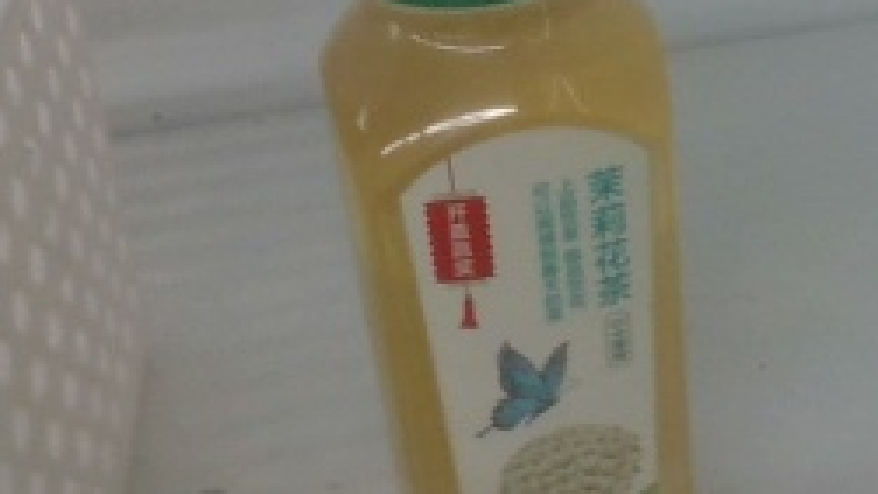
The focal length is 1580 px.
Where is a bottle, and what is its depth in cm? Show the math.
Position in the image: (494, 64)
Edge pixels: (336, 145), (666, 84)
Size in the image = sqrt((666 - 336)^2 + (145 - 84)^2) = 336 px
Actual size ≈ 5.8 cm
Distance = focal length * actual size / size in the image = 1580 * 5.8 / 336 = 27.3 cm
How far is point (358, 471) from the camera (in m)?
0.384
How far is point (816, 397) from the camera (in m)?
0.395
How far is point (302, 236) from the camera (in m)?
0.468
